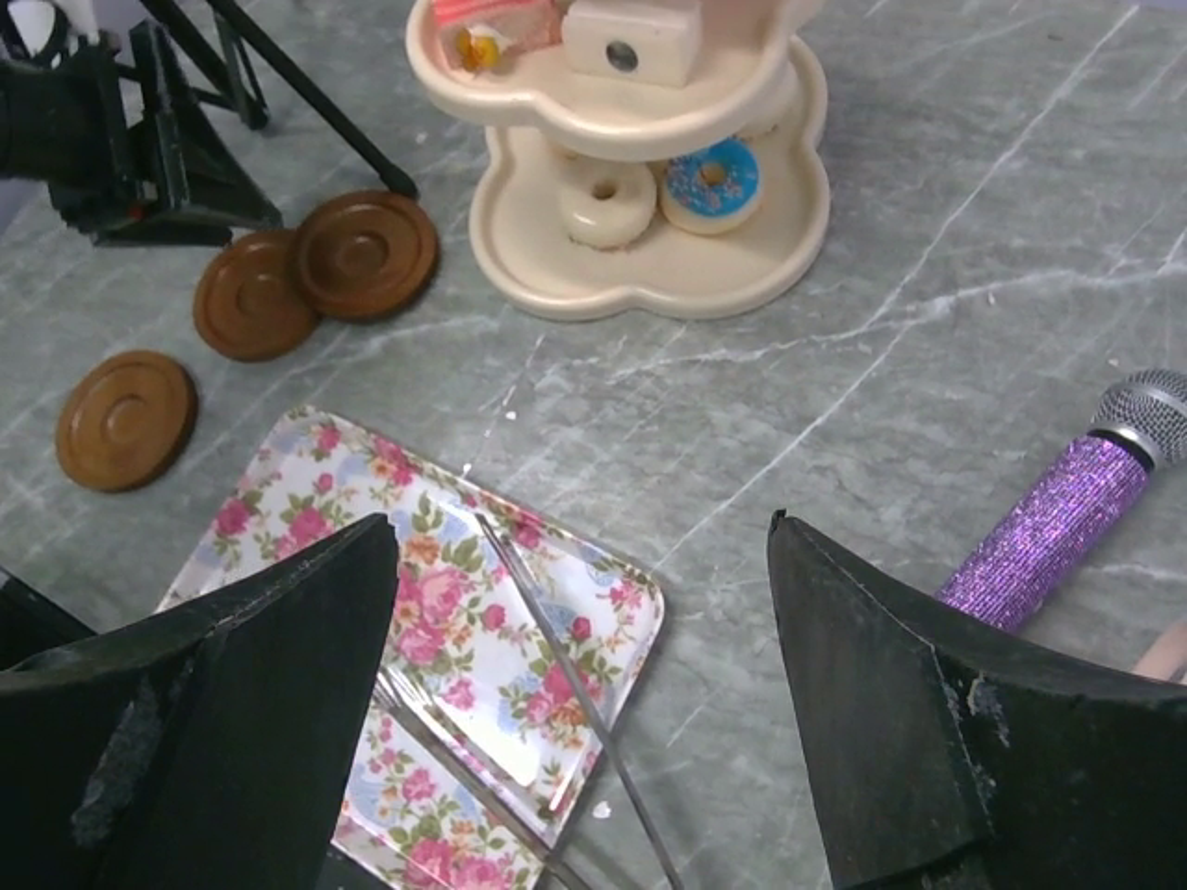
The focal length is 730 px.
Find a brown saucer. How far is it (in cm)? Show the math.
Position in the image: (125, 425)
Edges: (84, 485), (168, 359)
Apparent span = √((168 - 84)² + (485 - 359)²) = 151 px
True span ≈ 10.8 cm
Depth = focal length · true span / apparent span = 730 · 10.8 / 151 = 52.2 cm
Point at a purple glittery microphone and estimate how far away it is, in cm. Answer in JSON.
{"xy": [1098, 477], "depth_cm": 37.0}
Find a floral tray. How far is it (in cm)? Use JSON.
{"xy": [468, 644], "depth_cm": 43.8}
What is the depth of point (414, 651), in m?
0.44
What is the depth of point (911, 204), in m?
0.48
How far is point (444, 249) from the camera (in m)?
0.54
